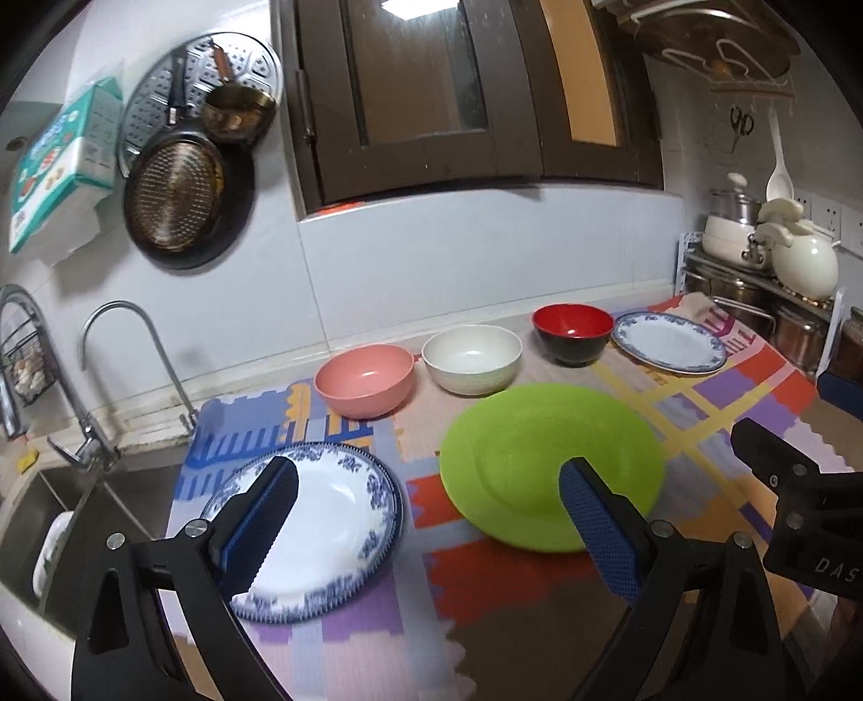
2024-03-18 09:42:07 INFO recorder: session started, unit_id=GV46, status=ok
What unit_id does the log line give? The log line gives the unit_id as GV46.
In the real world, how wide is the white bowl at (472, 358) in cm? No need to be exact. 13
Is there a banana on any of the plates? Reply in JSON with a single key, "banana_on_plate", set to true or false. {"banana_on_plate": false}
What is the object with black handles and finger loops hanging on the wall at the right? A pair of scissors
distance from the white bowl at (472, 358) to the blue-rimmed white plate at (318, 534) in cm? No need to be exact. 31
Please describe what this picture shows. A kitchen counter with a colourful patterned cover holds several plates and bowls, with a sink to the left, pans hanging on the wall and black gripper jaws in the foreground.
